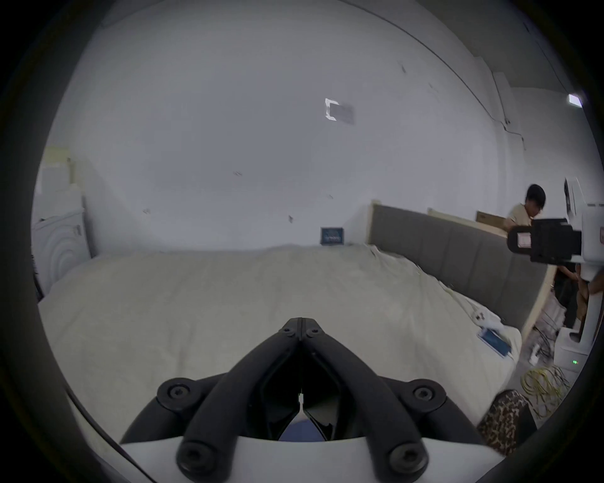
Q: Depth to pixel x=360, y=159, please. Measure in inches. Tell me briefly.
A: Pixel x=360, y=159 lies at roughly 46.5 in from the camera.
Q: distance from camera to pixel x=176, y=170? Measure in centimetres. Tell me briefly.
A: The distance between the lens and pixel x=176, y=170 is 85.7 cm.
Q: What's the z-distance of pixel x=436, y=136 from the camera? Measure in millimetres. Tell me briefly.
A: Pixel x=436, y=136 lies at roughly 1327 mm from the camera.
